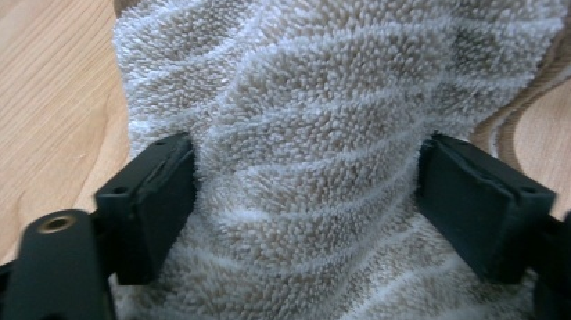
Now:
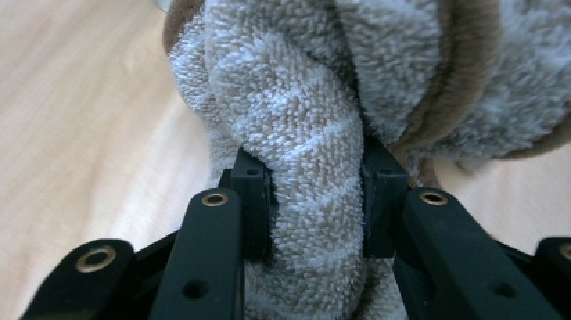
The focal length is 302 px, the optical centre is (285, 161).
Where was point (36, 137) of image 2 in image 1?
[111, 19]
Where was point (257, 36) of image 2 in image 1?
out of view
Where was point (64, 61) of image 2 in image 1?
out of view
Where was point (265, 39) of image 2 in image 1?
out of view
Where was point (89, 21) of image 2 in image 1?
out of view
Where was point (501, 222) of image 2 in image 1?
out of view
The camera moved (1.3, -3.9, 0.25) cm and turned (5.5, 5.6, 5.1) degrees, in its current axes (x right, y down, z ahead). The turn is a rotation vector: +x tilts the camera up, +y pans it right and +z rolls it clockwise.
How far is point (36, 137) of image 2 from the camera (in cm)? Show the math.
Same point in image 1: (111, 19)
Lens distortion: small
Corrected for the turn = (111, 19) rotated by (-5.5, -5.6, -5.1) degrees = (66, 63)
Parallax in y = 63 - 137 = -74 px
Pixels from centre = 63 - 161 = -98 px
Depth = (focal length × move down - pixels from centre × move ahead) / parallax = (302 × (-3.9) - (-98) × 0.25) / (-74) = (-1177.8 - (-24.5)) / (-74) = -1153.3 / (-74) = 15.6 cm
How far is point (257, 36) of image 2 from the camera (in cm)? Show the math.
Same point in image 1: out of view, so can't triangulate
Estimated depth ≈ 7.8 cm
